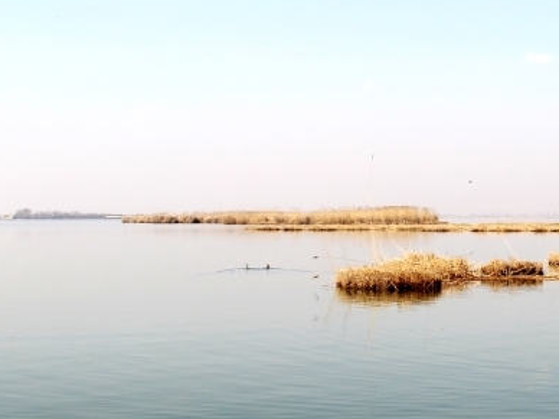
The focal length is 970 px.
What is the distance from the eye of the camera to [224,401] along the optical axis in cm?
1225

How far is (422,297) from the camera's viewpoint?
25543mm

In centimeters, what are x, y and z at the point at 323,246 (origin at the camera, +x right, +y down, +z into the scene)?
(240, 201, 5144)

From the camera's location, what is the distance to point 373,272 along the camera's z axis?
27.3m

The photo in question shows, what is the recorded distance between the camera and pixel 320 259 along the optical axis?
41531 millimetres

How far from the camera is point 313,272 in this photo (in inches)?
1363

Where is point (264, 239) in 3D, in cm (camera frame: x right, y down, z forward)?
(-83, 196, 6275)

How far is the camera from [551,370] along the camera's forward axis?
13.7m

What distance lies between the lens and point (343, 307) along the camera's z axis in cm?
2329

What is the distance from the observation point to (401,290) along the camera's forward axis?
88.9ft

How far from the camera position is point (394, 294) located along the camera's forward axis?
26.5 meters
